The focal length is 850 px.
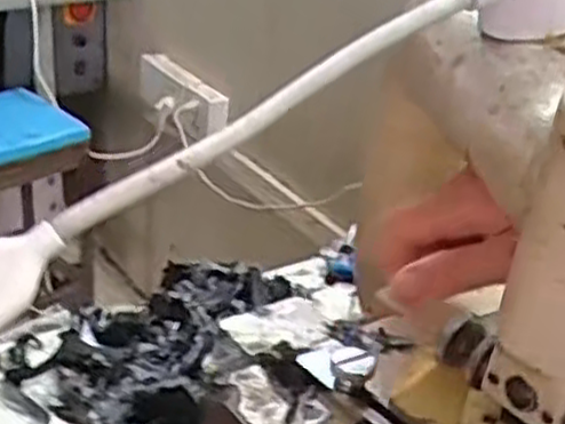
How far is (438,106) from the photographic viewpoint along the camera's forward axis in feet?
1.261

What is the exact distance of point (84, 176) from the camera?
1488mm

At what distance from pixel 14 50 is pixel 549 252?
1404mm

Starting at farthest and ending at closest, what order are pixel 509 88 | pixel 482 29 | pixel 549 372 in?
pixel 482 29 > pixel 509 88 > pixel 549 372

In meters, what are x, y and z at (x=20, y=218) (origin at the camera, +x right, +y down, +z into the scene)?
(-0.507, 0.012, 1.614)

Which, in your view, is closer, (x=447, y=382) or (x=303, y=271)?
(x=447, y=382)

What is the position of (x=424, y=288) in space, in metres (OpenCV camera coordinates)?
(0.063, 0.034, 0.383)

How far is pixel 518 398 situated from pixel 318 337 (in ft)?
0.446

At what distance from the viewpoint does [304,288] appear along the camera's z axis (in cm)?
69.1

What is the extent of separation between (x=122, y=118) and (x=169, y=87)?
0.228 m

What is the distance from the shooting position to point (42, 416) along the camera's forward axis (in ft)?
1.734

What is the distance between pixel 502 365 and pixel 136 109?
1.361 metres

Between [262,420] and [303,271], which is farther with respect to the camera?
[303,271]

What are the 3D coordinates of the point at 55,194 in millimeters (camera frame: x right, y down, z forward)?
(-454, -35, 1681)

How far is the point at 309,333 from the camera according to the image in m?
0.424

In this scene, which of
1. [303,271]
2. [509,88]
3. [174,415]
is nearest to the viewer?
[509,88]

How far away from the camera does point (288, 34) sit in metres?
1.219

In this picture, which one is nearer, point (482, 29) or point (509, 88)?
point (509, 88)

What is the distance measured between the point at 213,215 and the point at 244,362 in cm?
105.7

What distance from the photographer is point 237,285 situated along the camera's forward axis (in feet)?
2.107

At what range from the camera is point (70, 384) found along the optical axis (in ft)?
1.812

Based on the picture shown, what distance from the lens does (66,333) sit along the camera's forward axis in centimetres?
58.1

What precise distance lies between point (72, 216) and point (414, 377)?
0.160m
